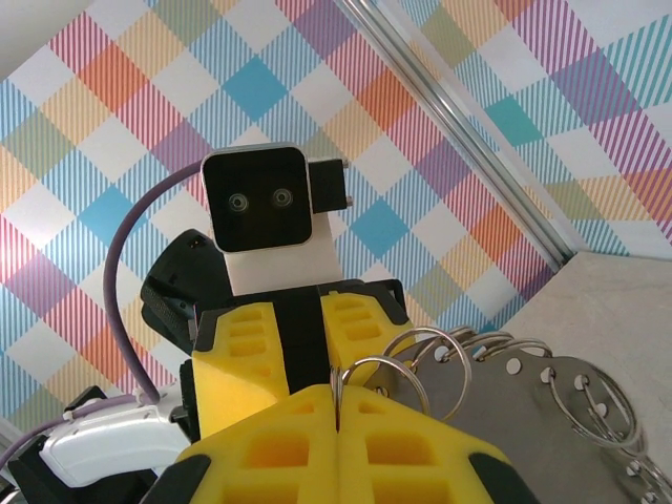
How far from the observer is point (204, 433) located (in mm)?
114

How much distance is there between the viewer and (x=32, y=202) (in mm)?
719

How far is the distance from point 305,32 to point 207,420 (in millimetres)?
789

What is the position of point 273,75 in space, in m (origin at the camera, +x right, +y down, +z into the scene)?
(-0.106, -0.329, 0.758)

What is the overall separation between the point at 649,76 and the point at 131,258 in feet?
2.622

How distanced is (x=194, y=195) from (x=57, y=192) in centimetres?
23.7

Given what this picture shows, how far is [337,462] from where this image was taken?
2.42 inches

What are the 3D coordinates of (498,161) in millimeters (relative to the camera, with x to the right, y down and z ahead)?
(326, -180, 802)

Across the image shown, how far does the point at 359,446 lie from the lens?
6.6 centimetres

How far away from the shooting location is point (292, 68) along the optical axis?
76.1 cm

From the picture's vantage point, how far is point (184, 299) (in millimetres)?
243

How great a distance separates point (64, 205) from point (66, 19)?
1.088 feet

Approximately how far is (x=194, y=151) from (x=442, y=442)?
2.511ft

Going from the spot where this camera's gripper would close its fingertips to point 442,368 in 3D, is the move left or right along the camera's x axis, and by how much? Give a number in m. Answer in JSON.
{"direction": "right", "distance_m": 0.031}

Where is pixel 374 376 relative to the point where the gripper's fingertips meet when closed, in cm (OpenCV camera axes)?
(1.0, -0.3, 1.3)

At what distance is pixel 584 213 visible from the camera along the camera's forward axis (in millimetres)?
713

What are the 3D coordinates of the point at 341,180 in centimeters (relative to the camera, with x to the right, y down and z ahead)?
(0.5, -3.1, 17.5)

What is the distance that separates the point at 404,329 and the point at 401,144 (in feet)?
2.355

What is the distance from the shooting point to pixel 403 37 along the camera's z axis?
74.8cm

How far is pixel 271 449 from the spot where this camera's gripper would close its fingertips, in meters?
0.024

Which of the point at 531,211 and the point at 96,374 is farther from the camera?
the point at 531,211

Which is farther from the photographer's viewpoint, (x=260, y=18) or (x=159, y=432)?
(x=260, y=18)

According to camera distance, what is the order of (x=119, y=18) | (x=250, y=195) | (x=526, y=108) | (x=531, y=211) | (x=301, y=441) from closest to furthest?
1. (x=301, y=441)
2. (x=250, y=195)
3. (x=526, y=108)
4. (x=119, y=18)
5. (x=531, y=211)

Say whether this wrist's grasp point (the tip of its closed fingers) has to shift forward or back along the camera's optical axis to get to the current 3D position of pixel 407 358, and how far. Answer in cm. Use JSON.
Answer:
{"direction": "forward", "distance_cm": 2.5}

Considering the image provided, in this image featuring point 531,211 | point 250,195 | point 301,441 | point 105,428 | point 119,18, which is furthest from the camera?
point 531,211

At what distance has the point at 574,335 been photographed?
638 mm
